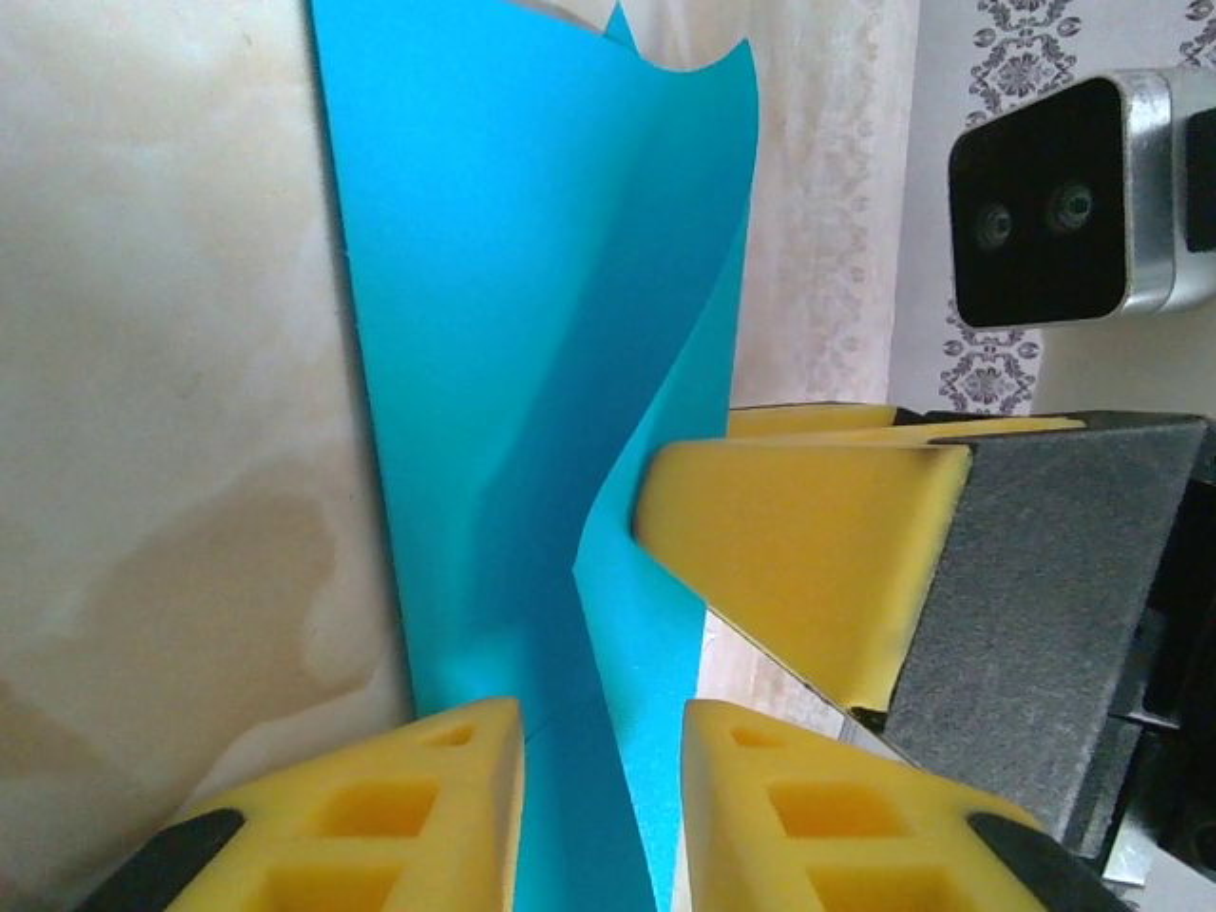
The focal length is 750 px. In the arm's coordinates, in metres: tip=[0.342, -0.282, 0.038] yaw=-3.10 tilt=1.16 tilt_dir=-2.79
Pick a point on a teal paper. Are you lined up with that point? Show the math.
Teal paper: at (542, 189)
Where the gripper would land if lowered vertically: (478, 704)
Error right in the image ≈ 0.014 m
Error up in the image ≈ 0.069 m
Image right, in the arm's axes = (cos(yaw), sin(yaw)) = (cos(-3.10), sin(-3.10)) = (-0.999, -0.042)
Image up, in the arm's axes = (-sin(yaw), cos(yaw)) = (0.042, -0.999)
Move = error right * image right + error up * image up = 0.014 * (-0.999, -0.042) + 0.069 * (0.042, -0.999) = (-0.011, -0.070) m
New position = tip + move = (0.342, -0.282) + (-0.011, -0.070) = (0.331, -0.352) m
Distance to move = sqrt((-0.011)^2 + (-0.070)^2) = 0.071 m
Lined up (within 0.02 m)? 0.071 >= 0.02, so no
